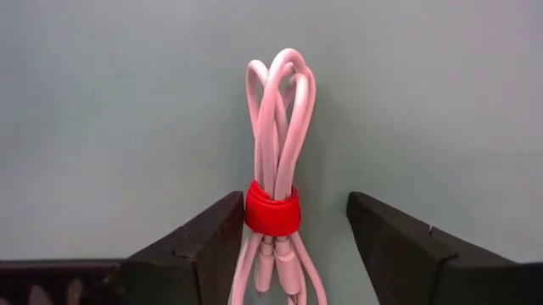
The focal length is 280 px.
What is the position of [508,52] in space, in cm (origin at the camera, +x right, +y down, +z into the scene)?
(8.5, -3.8, 9.9)

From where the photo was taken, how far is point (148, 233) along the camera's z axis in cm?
12.2

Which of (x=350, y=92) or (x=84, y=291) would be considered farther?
(x=350, y=92)

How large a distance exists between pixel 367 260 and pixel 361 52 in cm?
7.4

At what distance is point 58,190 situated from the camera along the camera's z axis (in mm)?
118

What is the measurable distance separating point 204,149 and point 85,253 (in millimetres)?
76

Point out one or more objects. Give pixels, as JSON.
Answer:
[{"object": "white cable", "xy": [278, 183]}]

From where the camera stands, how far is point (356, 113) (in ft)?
0.350

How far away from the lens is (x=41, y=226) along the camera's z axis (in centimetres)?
12.2

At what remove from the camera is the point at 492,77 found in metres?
0.101

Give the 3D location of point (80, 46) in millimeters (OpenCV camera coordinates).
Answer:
(-74, -42, 104)

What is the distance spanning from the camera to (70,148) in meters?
0.113

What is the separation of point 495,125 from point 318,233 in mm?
82

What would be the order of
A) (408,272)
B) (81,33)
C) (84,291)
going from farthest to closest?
1. (81,33)
2. (408,272)
3. (84,291)

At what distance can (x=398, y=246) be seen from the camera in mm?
73

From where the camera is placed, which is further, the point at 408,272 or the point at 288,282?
the point at 288,282

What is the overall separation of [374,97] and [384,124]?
0.011m

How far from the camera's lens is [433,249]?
62mm
